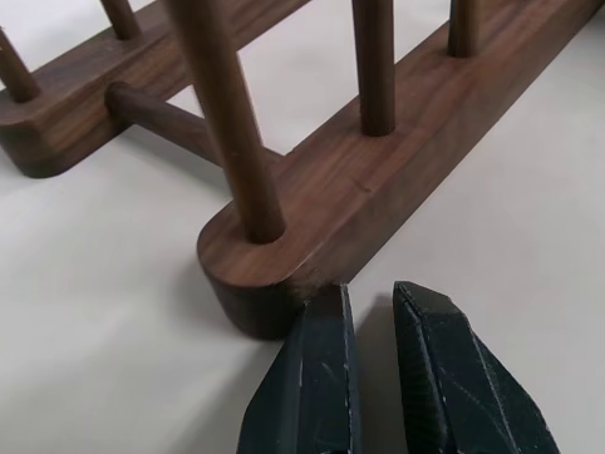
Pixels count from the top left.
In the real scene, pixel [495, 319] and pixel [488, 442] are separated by 44 millimetres, point to point.
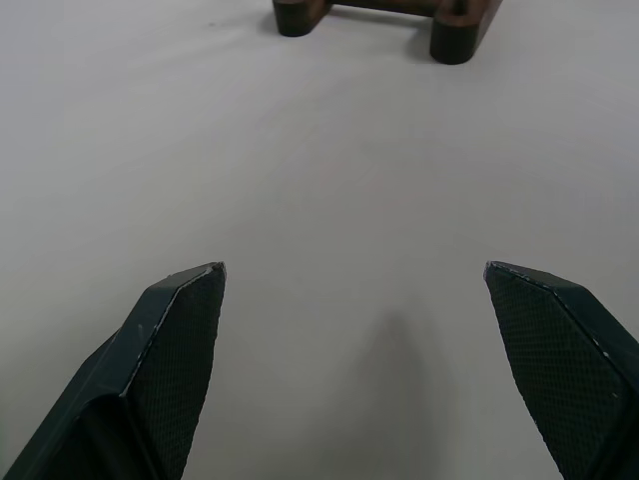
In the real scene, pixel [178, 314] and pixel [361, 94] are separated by 154 millimetres, point to point.
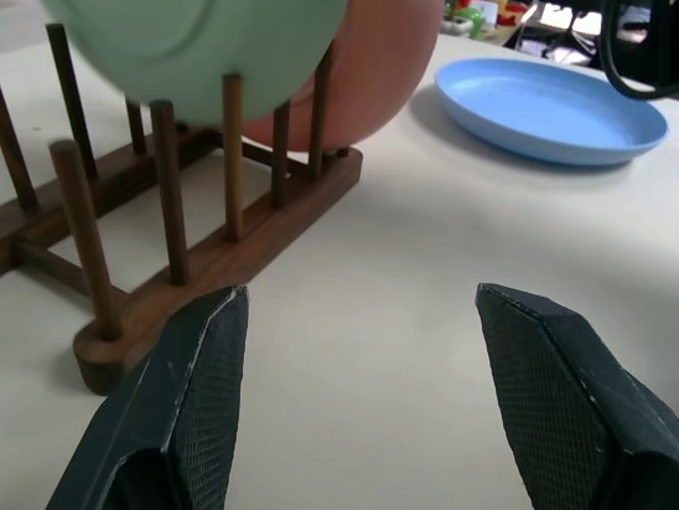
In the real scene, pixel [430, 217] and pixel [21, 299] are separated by 222 millimetres, point to point.
